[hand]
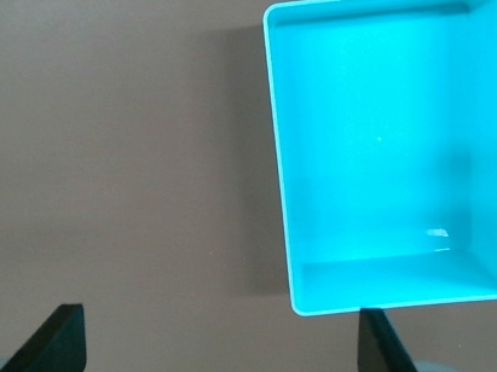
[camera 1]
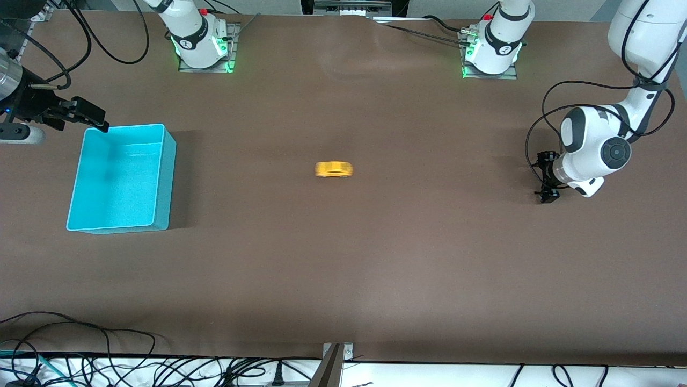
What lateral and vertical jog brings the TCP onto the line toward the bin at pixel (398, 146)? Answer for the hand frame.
Right 183 millimetres; up 16 millimetres.
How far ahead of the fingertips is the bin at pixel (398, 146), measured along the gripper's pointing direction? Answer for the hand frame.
394 millimetres.
